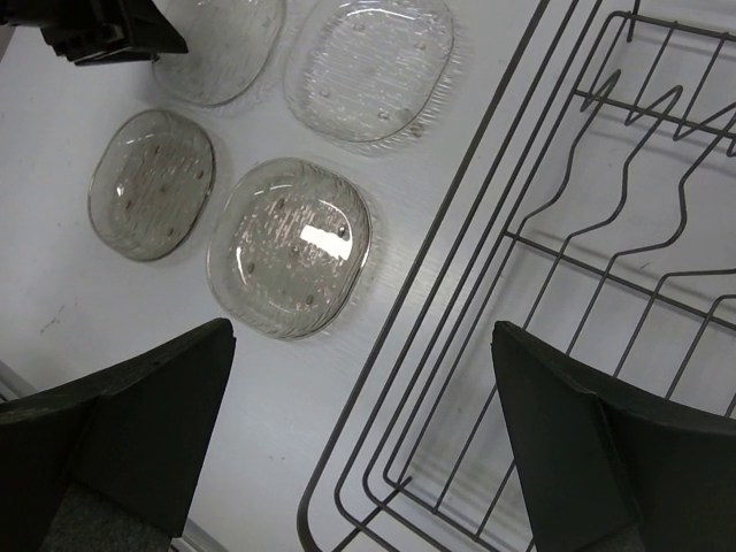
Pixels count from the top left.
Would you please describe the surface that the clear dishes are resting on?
They are resting on a smooth, white or pale grey surface.
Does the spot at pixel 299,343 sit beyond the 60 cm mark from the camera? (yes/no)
No
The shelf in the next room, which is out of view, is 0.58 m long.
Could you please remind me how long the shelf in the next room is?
It is 0.58 m long.
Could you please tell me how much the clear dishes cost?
Sorry, the photo can't show that.
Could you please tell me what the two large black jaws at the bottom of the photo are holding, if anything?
The two jaws are open and don't appear to be holding anything.
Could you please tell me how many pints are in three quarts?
There are six pints in three quarts.
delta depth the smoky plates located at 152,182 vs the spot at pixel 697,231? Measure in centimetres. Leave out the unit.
15.9
